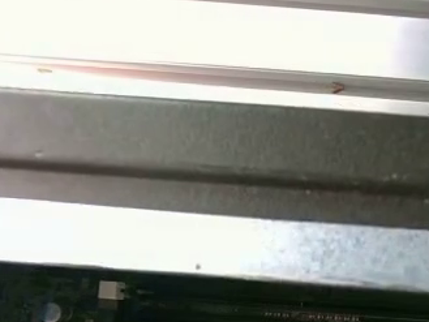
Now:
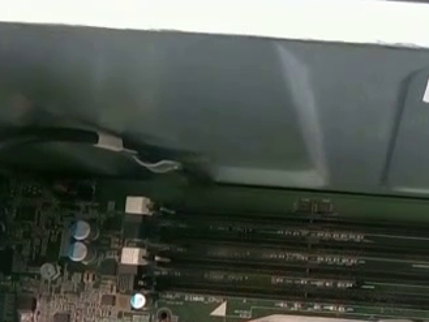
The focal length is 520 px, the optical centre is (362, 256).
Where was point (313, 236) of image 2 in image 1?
[304, 318]
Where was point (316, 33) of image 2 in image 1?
[282, 271]
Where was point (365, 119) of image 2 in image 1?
hidden
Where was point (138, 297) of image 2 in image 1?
out of view
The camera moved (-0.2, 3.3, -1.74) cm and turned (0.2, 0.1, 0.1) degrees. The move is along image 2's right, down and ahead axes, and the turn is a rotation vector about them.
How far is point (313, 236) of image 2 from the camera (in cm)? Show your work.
Match in image 1: (304, 318)
Lens distortion: small
Without the rotation = (304, 318) rotated by (-0.2, -0.1, -0.1) degrees = (303, 320)
Disparity in y = 320 − 236 = 84 px
Pixels from centre = 320 − 256 = 64 px
Depth = (focal length × move down − pixels from centre × move ahead) / disparity = (520 × 3.3 − 64 × (-1.74)) / 84 = (1716 − (-111.36)) / 84 = 1827.36 / 84 = 21.8 cm
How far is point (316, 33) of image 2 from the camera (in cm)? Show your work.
Match in image 1: (282, 271)
Lens distortion: small
Without the rotation = (282, 271) rotated by (-0.2, -0.1, -0.1) degrees = (281, 273)
Disparity in y = 273 − 33 = 240 px
Pixels from centre = 273 − 256 = 17 px
Depth = (focal length × move down − pixels from centre × move ahead) / disparity = (520 × 3.3 − 17 × (-1.74)) / 240 = (1716 − (-29.58)) / 240 = 1745.58 / 240 = 7.3 cm
